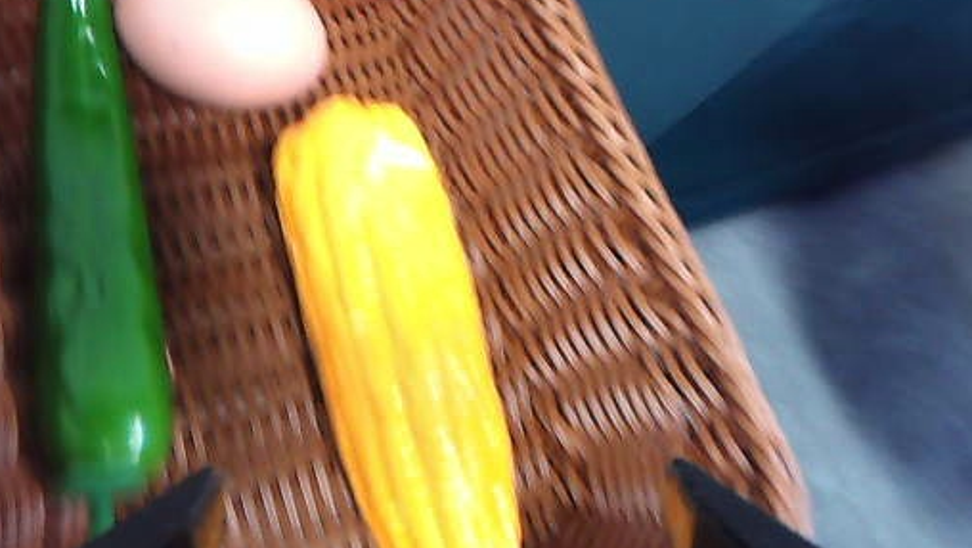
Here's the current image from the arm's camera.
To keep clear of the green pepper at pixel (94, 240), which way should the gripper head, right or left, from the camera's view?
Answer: right
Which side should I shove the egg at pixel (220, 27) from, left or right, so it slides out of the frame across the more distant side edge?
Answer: left
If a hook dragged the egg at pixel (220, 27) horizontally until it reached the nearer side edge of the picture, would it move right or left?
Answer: left
